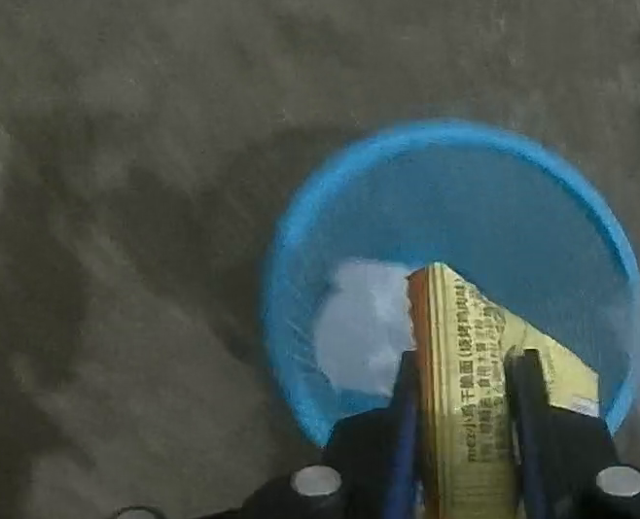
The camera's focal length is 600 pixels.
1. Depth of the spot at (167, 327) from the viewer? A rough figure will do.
Maybe 22 in.
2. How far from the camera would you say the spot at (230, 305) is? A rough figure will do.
Estimated at 23 in.
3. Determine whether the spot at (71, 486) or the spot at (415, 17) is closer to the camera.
It's the spot at (71, 486).
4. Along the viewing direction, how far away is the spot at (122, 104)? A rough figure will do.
About 25 in from the camera.
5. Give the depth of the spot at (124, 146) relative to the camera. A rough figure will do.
Depth: 24 in.
